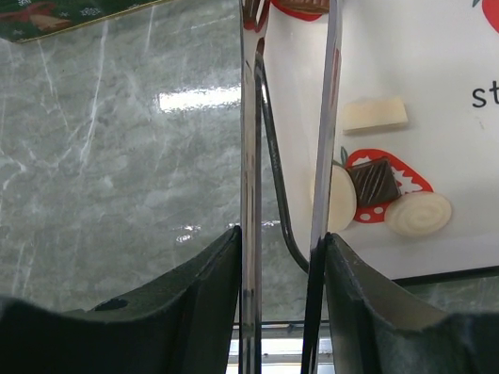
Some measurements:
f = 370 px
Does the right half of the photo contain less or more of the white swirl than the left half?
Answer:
More
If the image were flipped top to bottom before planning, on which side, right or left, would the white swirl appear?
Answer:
Right
